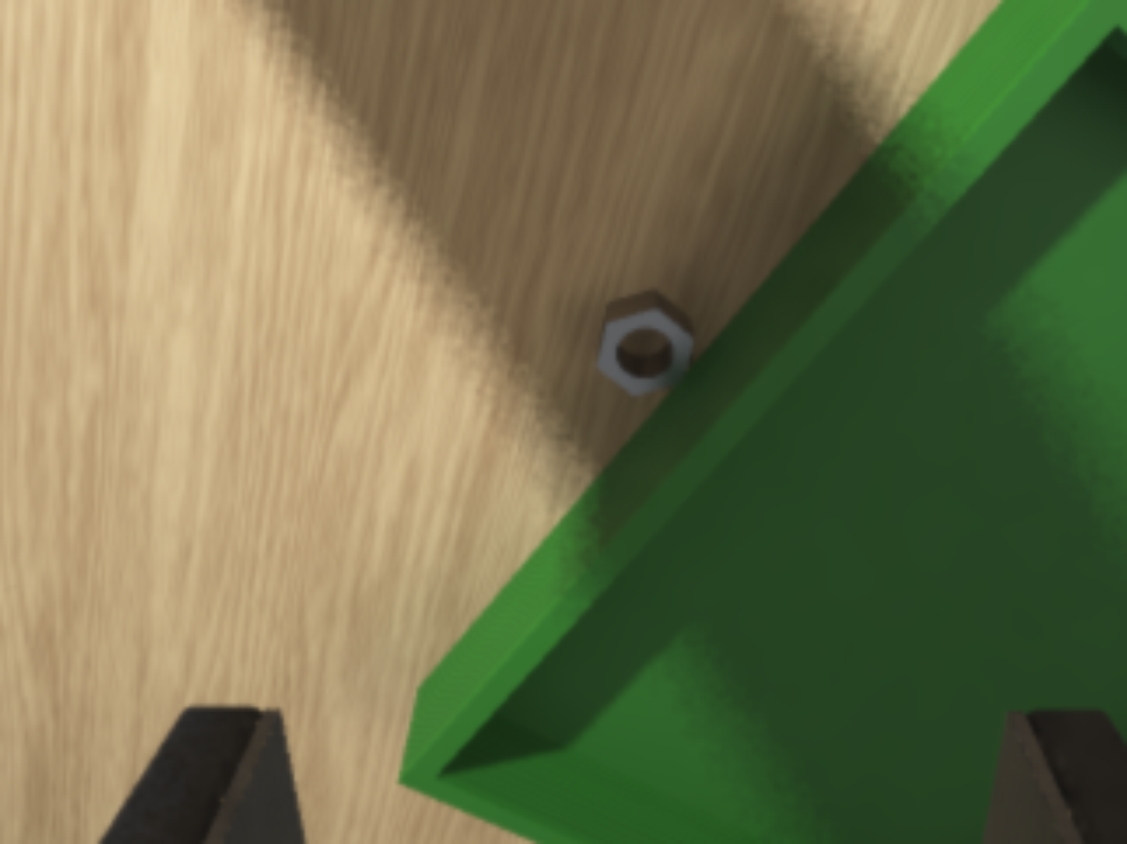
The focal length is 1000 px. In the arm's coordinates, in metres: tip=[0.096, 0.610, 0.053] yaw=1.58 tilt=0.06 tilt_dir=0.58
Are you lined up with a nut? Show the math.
Nut: at (649, 365)
Where the gripper would land: (623, 268)
Gap right in the picture ≈ 0.006 m
Gap up in the picture ≈ -0.022 m
Picture right, in the arm's axes = (cos(yaw), sin(yaw)) = (cos(1.58), sin(1.58)) = (-0.009, 1.000)
Picture up, in the arm's axes = (-sin(yaw), cos(yaw)) = (-1.000, -0.009)
Move = gap right × picture right + gap up × picture up = 0.006 × (-0.009, 1.000) + (-0.022) × (-1.000, -0.009) = (0.022, 0.006) m
Target = tip + move = (0.096, 0.610) + (0.022, 0.006) = (0.118, 0.616) m
Distance to move = √(0.022² + 0.006²) = 0.023 m
Lined up (within 0.02 m)? 0.023 ≥ 0.02, so no
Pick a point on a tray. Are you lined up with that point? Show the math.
Tray: at (1041, 513)
Where the gripper would land: (623, 268)
Gap right in the picture ≈ 0.103 m
Gap up in the picture ≈ -0.067 m
Picture right, in the arm's axes = (cos(yaw), sin(yaw)) = (cos(1.58), sin(1.58)) = (-0.009, 1.000)
Picture up, in the arm's axes = (-sin(yaw), cos(yaw)) = (-1.000, -0.009)
Move = gap right × picture right + gap up × picture up = 0.103 × (-0.009, 1.000) + (-0.067) × (-1.000, -0.009) = (0.066, 0.104) m
Target = tip + move = (0.096, 0.610) + (0.066, 0.104) = (0.162, 0.714) m
Distance to move = √(0.066² + 0.104²) = 0.123 m
Lined up (within 0.02 m)? 0.123 ≥ 0.02, so no
